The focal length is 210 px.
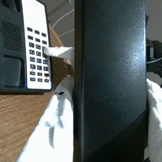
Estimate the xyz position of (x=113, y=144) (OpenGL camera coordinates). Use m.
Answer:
(0.015, -0.029, -0.093)

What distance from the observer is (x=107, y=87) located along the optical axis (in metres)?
0.095

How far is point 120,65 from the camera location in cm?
9.6

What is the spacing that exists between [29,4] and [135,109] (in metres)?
0.428

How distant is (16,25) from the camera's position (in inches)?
16.46

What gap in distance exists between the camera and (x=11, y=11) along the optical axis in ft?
1.349

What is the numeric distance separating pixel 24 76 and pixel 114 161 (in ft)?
1.156

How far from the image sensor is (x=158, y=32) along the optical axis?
36.53 inches

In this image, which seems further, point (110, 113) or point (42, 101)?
point (42, 101)

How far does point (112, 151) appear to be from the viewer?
0.303ft

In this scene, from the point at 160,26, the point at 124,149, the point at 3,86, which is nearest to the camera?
the point at 124,149

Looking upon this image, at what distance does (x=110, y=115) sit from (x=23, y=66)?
0.352 meters

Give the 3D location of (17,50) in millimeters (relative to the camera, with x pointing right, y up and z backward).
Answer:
(-122, 58, -410)

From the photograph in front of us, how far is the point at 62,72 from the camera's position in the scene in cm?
59.9

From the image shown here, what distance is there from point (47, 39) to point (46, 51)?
0.121 feet

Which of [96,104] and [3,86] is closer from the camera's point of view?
[96,104]

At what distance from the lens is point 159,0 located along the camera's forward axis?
920mm
